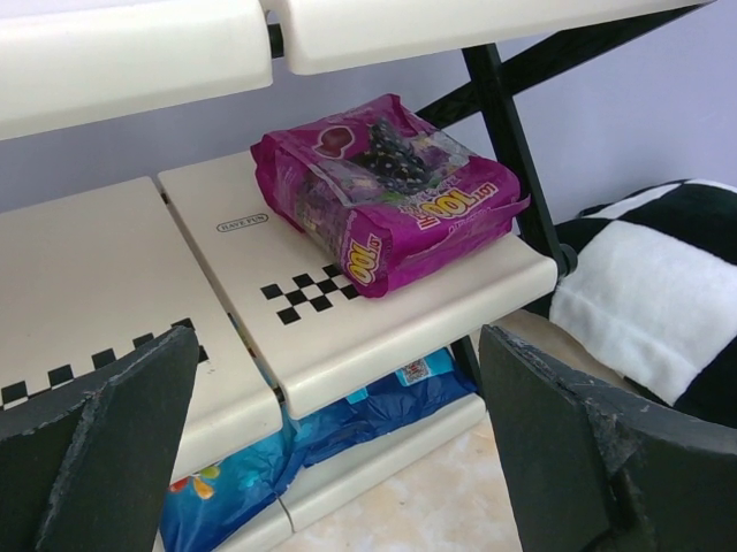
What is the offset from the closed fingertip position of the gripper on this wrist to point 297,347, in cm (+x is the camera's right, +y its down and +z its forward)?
(-3.4, 2.5, 15.3)

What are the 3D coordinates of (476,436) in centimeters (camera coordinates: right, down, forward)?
(11.1, 16.8, 52.8)

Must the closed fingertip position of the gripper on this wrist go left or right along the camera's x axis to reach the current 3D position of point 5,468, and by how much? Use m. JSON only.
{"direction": "left", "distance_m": 0.037}

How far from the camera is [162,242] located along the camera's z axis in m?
0.354

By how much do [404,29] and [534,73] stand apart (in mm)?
243

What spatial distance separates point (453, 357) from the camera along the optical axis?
21.60 inches

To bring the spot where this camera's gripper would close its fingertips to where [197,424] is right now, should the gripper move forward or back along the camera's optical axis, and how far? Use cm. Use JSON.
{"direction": "forward", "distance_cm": 10.8}

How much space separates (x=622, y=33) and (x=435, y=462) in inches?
15.60

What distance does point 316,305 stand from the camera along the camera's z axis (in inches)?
12.95

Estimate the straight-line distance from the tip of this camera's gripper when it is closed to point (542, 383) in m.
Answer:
0.063

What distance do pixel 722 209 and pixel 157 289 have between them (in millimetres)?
573

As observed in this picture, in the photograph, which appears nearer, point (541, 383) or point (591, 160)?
point (541, 383)

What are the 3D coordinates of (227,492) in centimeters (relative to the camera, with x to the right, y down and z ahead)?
(-11.9, 18.3, 41.0)

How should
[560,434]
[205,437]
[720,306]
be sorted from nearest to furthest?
1. [560,434]
2. [205,437]
3. [720,306]

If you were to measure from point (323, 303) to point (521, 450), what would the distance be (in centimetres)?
22.3

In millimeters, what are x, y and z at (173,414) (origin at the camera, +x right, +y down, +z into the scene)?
(-50, 35, 124)

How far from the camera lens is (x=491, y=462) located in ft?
1.670

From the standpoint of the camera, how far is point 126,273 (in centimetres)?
33.0

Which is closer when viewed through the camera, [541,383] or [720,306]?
[541,383]

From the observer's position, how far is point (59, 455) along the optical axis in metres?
0.072

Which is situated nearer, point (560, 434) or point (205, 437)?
point (560, 434)

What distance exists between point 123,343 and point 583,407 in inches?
10.81

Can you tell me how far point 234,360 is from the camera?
0.290 metres

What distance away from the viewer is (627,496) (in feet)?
0.255

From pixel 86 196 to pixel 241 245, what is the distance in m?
0.138

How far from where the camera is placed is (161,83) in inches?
4.90

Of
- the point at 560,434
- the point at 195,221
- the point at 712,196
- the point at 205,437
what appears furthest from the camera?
the point at 712,196
